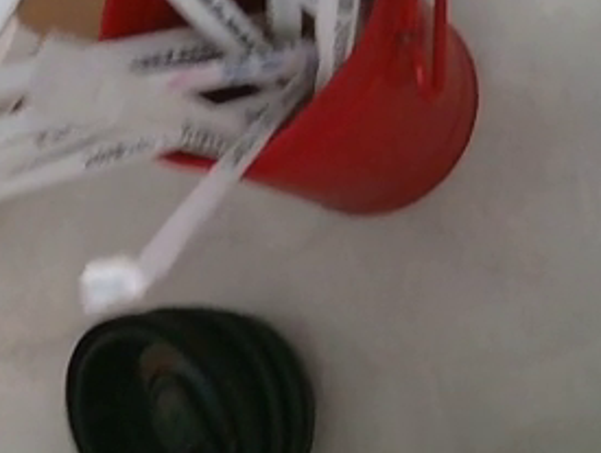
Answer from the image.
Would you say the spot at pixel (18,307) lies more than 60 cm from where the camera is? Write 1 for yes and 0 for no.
0
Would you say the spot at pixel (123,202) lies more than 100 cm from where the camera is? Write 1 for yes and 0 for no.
0
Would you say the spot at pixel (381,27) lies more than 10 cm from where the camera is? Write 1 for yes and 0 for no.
1
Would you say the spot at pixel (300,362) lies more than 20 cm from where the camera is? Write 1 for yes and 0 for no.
1
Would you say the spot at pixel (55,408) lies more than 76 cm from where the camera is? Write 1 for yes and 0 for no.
0
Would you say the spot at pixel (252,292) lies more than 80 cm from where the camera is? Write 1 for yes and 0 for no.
0
